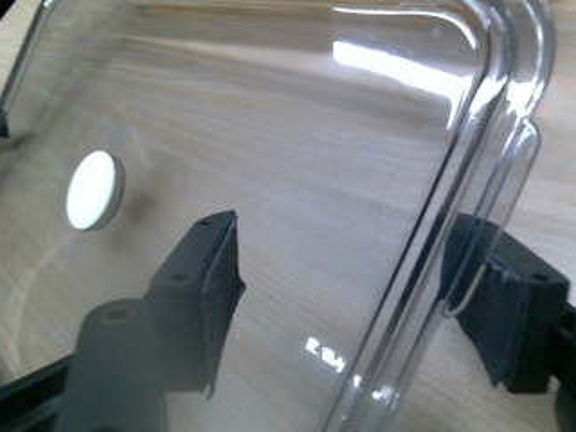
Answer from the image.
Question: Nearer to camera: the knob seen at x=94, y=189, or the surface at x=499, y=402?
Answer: The surface at x=499, y=402 sits closer.

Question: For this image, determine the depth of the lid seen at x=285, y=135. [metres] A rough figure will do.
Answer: Roughly 0.16 m from the viewpoint.

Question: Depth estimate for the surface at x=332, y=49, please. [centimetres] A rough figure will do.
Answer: The depth is 17 cm.

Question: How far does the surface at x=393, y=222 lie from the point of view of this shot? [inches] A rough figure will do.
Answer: I'd say 5 in.

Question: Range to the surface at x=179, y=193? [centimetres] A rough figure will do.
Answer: Its depth is about 18 cm.

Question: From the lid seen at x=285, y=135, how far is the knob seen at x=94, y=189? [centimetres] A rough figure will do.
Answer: ~9 cm

